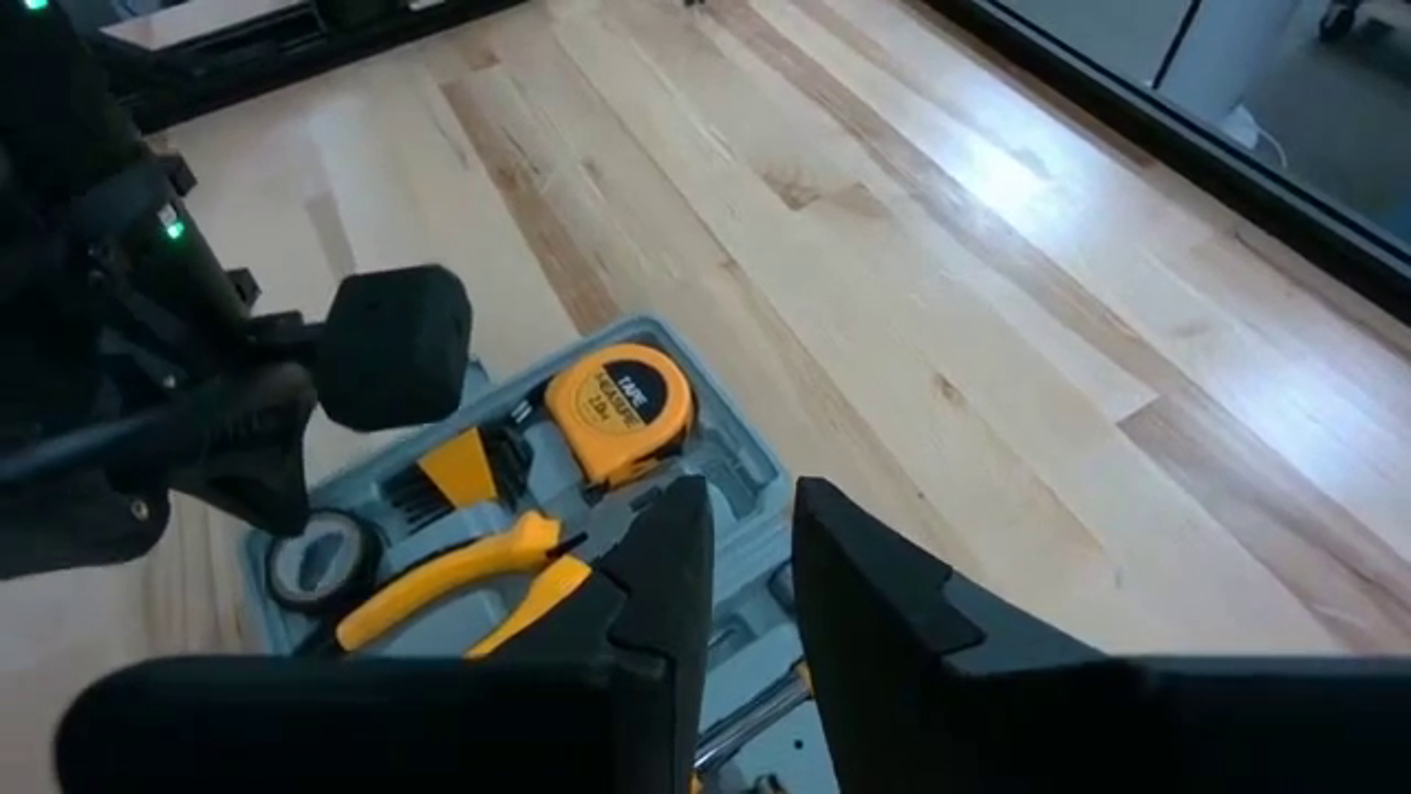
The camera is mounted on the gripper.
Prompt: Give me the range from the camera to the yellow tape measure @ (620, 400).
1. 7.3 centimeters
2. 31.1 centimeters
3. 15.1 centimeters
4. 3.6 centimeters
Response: 2. 31.1 centimeters

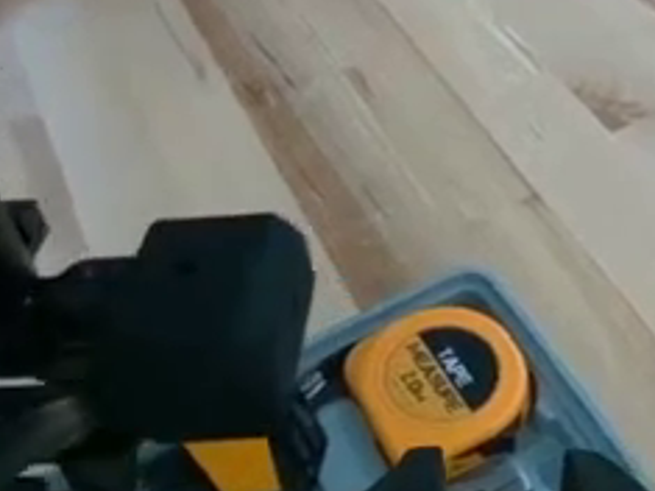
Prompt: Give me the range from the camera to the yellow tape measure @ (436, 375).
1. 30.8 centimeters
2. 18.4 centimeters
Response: 1. 30.8 centimeters

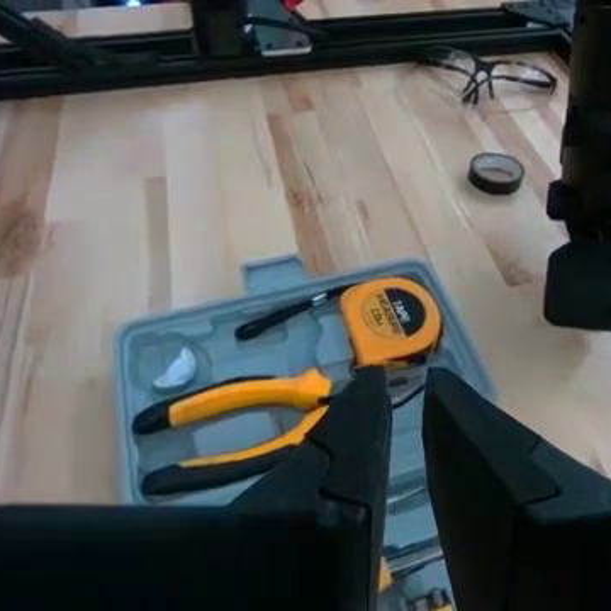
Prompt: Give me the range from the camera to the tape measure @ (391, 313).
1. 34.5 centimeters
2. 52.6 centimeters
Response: 1. 34.5 centimeters

